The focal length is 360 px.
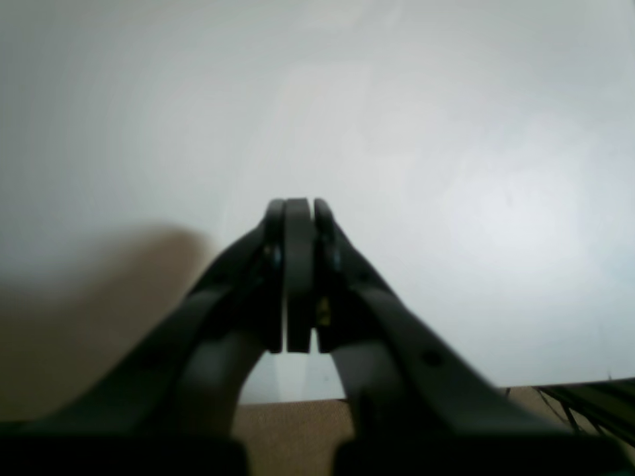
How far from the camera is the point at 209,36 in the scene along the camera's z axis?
0.568ft

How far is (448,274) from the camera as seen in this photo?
0.567 feet

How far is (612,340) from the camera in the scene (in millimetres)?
172

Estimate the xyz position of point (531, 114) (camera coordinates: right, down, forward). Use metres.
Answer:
(0.098, -0.057, 0.171)

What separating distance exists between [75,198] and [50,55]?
0.07 metres

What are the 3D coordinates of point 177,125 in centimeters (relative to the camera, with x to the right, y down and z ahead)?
(-6.9, -5.5, 17.3)

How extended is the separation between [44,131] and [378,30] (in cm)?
17.2

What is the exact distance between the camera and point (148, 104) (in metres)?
0.17

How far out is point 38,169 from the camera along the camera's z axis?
0.565 feet

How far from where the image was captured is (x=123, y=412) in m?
0.05

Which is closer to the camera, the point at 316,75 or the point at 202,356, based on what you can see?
the point at 202,356

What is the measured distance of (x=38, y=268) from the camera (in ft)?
0.56

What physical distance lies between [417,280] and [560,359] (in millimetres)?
75

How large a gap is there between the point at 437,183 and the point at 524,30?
80 mm

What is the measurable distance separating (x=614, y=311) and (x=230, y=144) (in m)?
0.20

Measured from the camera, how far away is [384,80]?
0.17 meters

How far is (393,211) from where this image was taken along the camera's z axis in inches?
6.80

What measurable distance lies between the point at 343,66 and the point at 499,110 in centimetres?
7.5

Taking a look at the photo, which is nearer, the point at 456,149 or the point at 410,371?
the point at 410,371

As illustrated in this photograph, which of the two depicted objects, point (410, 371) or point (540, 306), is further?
point (540, 306)

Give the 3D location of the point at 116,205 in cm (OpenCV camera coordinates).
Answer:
(-10.0, -1.6, 17.2)
